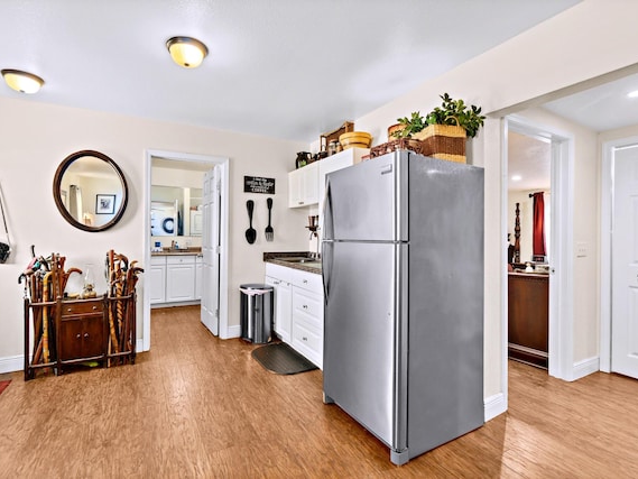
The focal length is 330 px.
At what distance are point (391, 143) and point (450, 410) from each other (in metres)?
1.67

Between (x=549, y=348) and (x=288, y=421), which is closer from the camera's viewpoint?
(x=288, y=421)

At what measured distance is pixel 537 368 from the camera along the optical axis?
3274mm

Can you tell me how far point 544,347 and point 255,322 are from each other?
114 inches

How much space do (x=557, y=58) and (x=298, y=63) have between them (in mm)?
1524

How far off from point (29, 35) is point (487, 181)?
120 inches

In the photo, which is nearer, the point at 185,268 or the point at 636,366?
the point at 636,366

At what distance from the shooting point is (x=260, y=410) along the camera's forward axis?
231 cm

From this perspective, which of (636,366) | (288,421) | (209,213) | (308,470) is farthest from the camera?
(209,213)

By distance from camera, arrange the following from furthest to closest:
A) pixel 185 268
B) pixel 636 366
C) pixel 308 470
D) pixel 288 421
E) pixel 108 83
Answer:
pixel 185 268 > pixel 636 366 > pixel 108 83 > pixel 288 421 > pixel 308 470

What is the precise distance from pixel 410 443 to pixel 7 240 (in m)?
3.64

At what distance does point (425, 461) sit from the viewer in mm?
1847

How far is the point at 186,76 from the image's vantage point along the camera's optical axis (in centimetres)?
254

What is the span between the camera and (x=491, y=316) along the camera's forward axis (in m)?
2.32

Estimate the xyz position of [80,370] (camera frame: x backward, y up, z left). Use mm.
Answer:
(-2899, -1181, 2155)

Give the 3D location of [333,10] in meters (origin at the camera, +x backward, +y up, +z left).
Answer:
(-1.79, 1.23, -0.07)

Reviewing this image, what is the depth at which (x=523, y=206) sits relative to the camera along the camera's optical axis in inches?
304

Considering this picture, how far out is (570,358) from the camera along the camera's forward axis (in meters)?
2.99

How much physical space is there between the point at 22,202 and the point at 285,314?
2.71 m

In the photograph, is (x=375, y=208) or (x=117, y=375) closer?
(x=375, y=208)

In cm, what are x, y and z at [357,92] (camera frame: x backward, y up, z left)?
(-284, 125, -32)

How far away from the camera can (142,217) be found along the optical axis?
3.42m

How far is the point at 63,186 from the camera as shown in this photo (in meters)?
3.08
